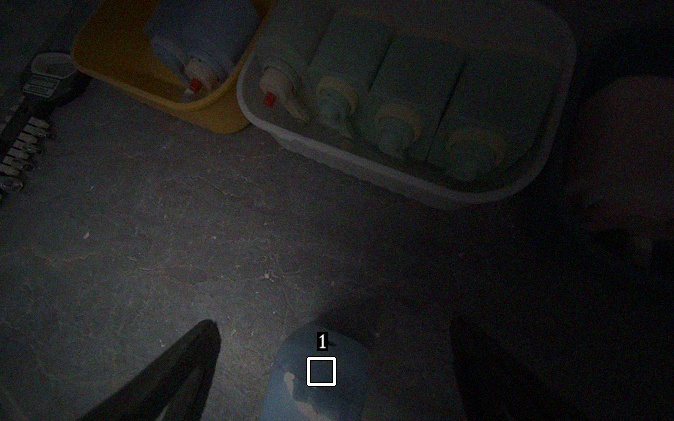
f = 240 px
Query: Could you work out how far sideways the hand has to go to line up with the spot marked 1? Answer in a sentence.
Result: Taken left-right from the claw, the spot marked 1 is located 0.7 centimeters left.
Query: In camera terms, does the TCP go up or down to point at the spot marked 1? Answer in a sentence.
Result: To face the spot marked 1 head-on, the arm should shift in its camera frame down.
